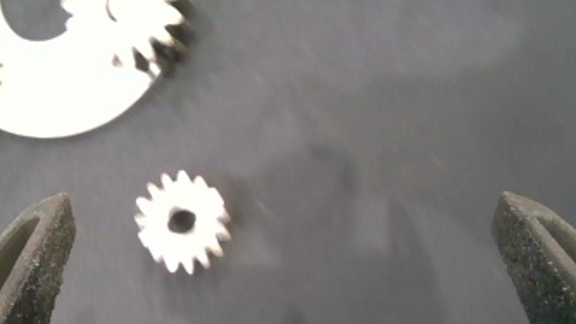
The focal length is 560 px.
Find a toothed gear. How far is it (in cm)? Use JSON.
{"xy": [126, 0], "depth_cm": 23.8}
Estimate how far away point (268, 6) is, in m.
0.26
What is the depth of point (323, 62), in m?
0.26
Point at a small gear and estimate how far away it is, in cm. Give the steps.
Location: (183, 216)
Opposite edges: (167, 175), (195, 260)
Apparent size = sqrt((195 - 167)**2 + (260 - 175)**2) = 89 px
True size ~ 4.1 cm
Distance = focal length * true size / apparent size = 560 * 4.1 / 89 = 25.8 cm
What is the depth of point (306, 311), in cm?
27.4
